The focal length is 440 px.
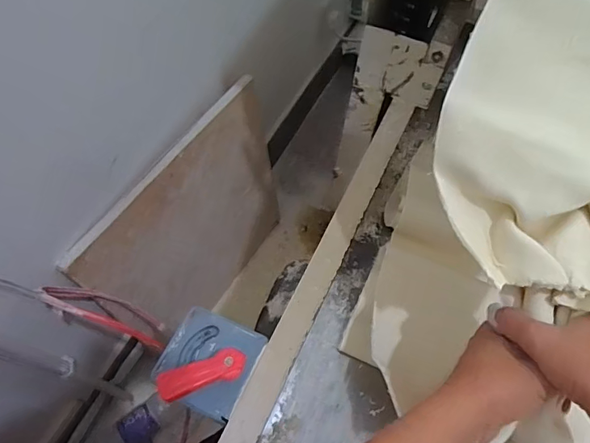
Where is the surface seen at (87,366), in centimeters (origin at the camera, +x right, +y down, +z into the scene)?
(-38.7, 26.8, 81.3)

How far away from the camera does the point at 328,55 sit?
1.357 meters

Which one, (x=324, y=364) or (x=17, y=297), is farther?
(x=17, y=297)

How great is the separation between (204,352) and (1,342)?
1.191ft

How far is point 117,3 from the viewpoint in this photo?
0.540m

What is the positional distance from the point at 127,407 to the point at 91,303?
0.385 m

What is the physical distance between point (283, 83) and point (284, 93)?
0.029m

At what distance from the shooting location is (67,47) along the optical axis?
47.8 cm

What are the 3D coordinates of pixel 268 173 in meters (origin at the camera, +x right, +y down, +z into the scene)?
(-0.064, -0.114, 1.038)

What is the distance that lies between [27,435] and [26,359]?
0.166 m

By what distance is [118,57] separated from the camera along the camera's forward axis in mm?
575

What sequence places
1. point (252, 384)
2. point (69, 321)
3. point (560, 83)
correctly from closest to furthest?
1. point (560, 83)
2. point (252, 384)
3. point (69, 321)

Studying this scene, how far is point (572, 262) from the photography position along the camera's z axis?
317 millimetres

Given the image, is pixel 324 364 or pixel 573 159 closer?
pixel 573 159

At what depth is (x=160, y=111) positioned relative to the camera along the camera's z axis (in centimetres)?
70.4

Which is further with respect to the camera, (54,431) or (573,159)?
(54,431)

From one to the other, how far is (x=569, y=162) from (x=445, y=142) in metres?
0.088

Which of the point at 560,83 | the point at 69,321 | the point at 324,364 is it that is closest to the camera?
the point at 560,83

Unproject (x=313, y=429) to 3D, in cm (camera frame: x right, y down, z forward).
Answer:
(2.0, 22.8, 48.0)

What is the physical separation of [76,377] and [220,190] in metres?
0.435

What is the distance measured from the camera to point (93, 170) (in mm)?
608

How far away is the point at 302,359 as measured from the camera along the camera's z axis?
20.26 inches

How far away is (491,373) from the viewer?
320 millimetres
